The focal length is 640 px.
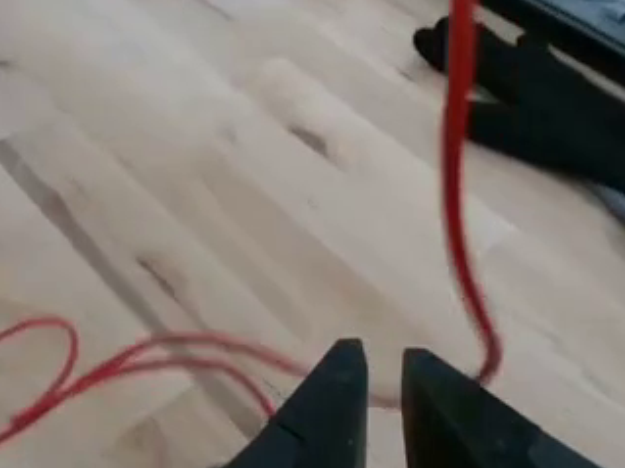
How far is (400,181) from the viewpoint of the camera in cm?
33.1

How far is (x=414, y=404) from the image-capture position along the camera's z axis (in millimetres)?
91

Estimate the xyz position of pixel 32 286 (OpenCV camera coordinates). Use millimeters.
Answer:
(-112, 21, 255)

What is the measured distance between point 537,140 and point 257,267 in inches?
7.04

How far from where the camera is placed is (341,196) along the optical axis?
316 millimetres

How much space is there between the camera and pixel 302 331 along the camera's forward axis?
25.8 cm

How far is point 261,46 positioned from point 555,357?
25.5cm

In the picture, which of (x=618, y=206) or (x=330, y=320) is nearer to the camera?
(x=330, y=320)

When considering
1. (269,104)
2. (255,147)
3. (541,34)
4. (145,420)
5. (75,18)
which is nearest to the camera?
(145,420)

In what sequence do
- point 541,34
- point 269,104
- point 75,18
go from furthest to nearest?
point 541,34 → point 75,18 → point 269,104

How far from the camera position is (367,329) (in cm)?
26.3

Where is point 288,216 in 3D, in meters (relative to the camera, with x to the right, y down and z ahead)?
(-0.011, -0.008, 0.302)

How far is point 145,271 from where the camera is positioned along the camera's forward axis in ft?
0.879

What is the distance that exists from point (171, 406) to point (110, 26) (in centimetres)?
25.9

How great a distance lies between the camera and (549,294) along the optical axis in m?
0.291

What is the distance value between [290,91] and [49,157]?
13.8cm

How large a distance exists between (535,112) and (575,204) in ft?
0.202

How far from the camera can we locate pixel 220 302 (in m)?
0.262

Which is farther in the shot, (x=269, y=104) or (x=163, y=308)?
(x=269, y=104)

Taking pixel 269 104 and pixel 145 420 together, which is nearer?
pixel 145 420

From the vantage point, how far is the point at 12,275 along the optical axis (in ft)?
0.845

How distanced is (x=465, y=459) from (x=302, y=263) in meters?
0.215

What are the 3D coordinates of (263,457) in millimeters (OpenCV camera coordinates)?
(-5, 23, 65)
